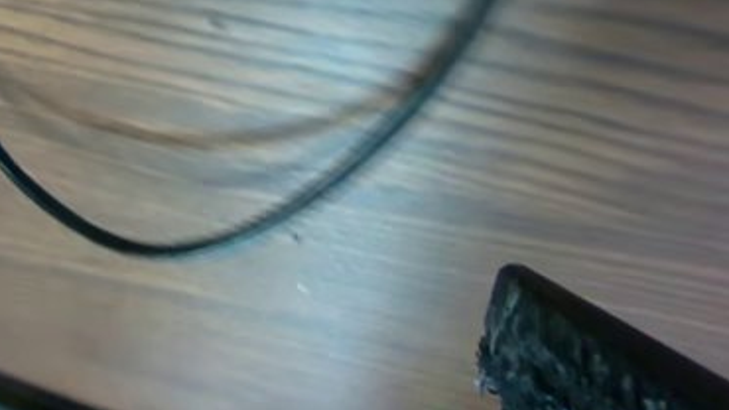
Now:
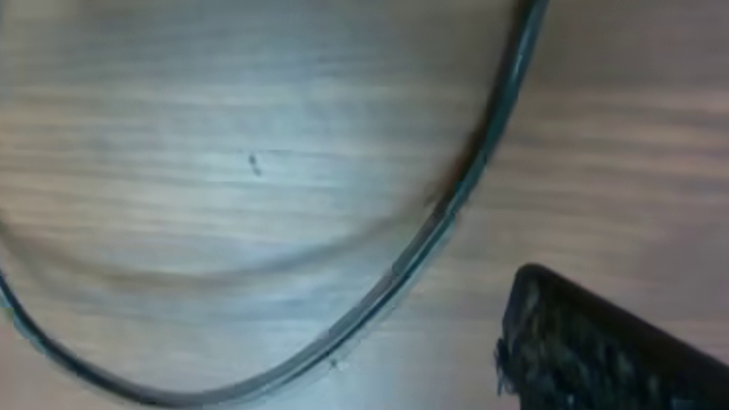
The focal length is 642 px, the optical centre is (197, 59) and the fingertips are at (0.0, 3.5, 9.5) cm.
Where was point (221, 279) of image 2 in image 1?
[189, 141]
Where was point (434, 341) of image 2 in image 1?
[396, 235]
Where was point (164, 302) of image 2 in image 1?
[136, 154]
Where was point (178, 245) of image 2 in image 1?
[147, 101]
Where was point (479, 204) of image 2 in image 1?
[453, 103]
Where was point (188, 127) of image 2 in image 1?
out of view
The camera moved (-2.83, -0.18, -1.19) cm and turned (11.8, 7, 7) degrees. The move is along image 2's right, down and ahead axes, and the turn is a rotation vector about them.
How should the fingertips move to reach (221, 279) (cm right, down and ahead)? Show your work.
Match in image 1: (189, 141)
Lens distortion: small
Corrected for the turn = (189, 141) rotated by (-11.8, -7, -7) degrees = (127, 288)
Shift in x = 127 - 221 = -94 px
Pixels from centre = 127 - 197 = -70 px
Depth = (focal length * move right - pixels from centre * move ahead) / shift = (642 * (-2.83) - (-70) * (-1.19)) / (-94) = (-1816.86 - 83.3) / (-94) = -1900.16 / (-94) = 20.2 cm
Right of the camera = (x - centre x) * depth / focal length = (221 - 197) * 20.2 / 642 = 0.8 cm
Down from the camera = (y - centre y) * depth / focal length = (279 - 59) * 20.2 / 642 = 6.9 cm
Offset = (right, down, depth) - fingertips = (0.8, 6.9, 20.2) - (0.0, 3.5, 9.5) = (0.8, 3.4, 10.7) cm
If I closed now, would that point be between the fingertips? no
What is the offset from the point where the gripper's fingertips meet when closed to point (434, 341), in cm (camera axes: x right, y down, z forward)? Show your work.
Match in image 1: (396, 235)
Lens distortion: small
Corrected for the turn = (396, 235) rotated by (-11.8, -7, -7) degrees = (353, 356)
Shift in x = 353 - 434 = -81 px
Pixels from centre = 353 - 197 = 156 px
Depth = (focal length * move right - pixels from centre * move ahead) / shift = (642 * (-2.83) - 156 * (-1.19)) / (-81) = (-1816.86 - (-185.64)) / (-81) = -1631.22 / (-81) = 20.1 cm
Right of the camera = (x - centre x) * depth / focal length = (434 - 197) * 20.1 / 642 = 7.4 cm
Down from the camera = (y - centre y) * depth / focal length = (341 - 59) * 20.1 / 642 = 8.8 cm
Offset = (right, down, depth) - fingertips = (7.4, 8.8, 20.1) - (0.0, 3.5, 9.5) = (7.4, 5.3, 10.6) cm
If I closed now, would that point be between the fingertips? no
